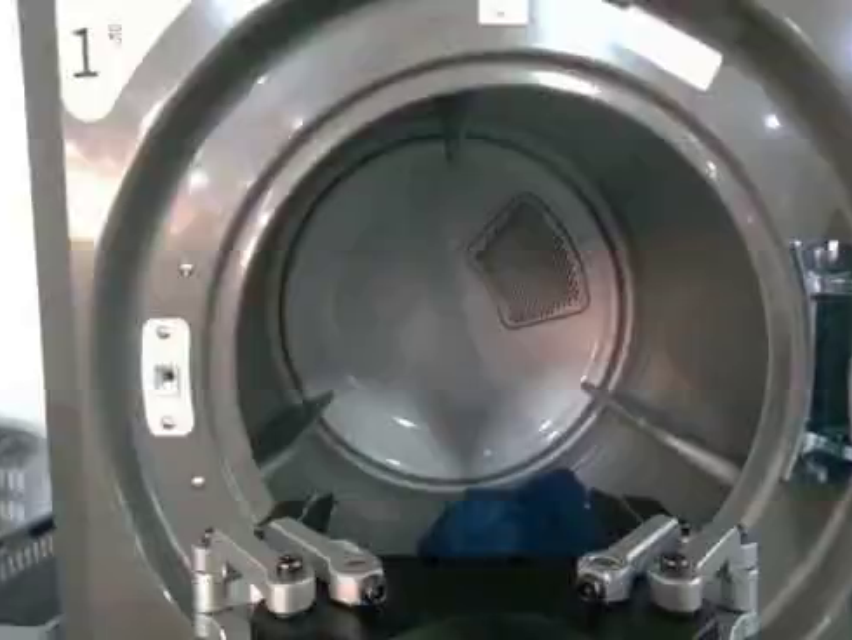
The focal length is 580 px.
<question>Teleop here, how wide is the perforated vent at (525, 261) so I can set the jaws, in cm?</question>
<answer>~2.4 cm.</answer>
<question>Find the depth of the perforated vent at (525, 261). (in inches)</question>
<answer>~5.9 in.</answer>
